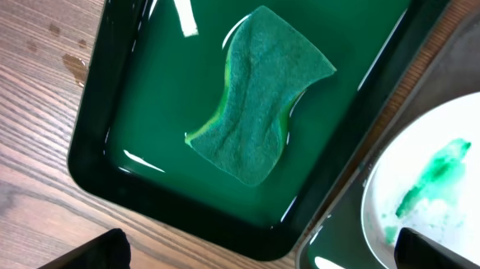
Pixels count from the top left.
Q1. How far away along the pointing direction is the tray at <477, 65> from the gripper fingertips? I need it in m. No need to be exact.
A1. That'd be 0.14 meters.

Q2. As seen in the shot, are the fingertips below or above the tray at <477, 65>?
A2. The fingertips appear below the tray at <477, 65> in the shot.

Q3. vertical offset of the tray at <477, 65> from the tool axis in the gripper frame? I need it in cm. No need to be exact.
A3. The gripper should go 4 centimeters up.

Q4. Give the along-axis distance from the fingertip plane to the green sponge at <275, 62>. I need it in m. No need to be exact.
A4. I'd say 0.11 meters.

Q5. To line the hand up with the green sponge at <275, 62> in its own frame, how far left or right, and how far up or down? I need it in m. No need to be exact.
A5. You'd move 0.01 meters right and 0.05 meters up.

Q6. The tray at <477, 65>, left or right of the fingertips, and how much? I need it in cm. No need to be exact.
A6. 17 centimeters right, more or less.

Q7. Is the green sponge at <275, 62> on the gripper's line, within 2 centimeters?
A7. no

